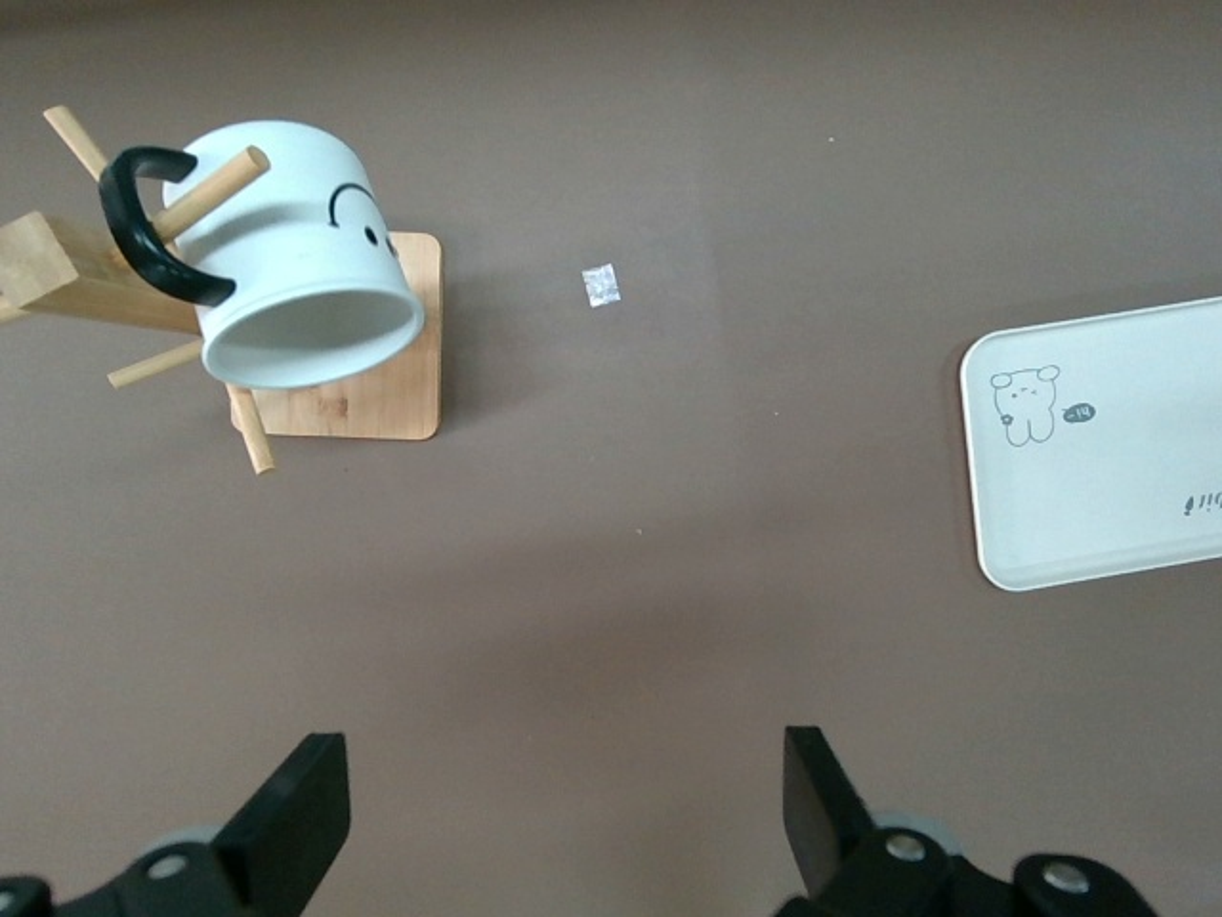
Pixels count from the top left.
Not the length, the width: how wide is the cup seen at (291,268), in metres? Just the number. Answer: 0.094
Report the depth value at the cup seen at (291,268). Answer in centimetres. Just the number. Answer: 28.1
